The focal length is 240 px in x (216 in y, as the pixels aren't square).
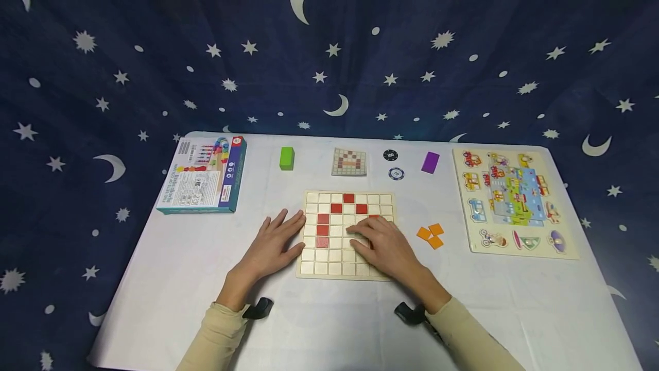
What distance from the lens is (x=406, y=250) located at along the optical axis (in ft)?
1.47

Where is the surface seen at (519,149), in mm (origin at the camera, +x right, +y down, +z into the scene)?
(518, -109, 650)

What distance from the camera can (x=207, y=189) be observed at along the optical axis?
0.57 metres

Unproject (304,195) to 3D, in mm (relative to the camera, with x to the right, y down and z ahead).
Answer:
(-56, 26, 591)

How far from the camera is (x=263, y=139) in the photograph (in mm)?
685

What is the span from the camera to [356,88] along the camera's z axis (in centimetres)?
52.4

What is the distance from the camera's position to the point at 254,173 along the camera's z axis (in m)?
0.63

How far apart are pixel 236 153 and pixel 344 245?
0.37 m

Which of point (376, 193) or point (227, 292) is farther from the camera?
point (376, 193)

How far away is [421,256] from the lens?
516 millimetres

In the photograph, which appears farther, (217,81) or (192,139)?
(192,139)

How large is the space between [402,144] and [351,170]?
0.569 ft

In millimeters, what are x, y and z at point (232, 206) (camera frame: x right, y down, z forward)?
(-224, 54, 565)

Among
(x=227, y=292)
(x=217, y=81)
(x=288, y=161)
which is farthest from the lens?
(x=288, y=161)

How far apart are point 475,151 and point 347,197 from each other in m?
0.37

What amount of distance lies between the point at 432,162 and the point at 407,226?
203mm

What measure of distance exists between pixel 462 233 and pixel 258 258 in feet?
1.46

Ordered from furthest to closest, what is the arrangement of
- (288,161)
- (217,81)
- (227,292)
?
(288,161), (217,81), (227,292)

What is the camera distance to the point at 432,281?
41.7cm

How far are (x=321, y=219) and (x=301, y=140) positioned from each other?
26.1 cm

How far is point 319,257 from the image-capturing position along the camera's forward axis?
520 millimetres

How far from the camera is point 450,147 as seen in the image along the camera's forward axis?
65.2 cm

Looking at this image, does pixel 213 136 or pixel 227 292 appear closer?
pixel 227 292
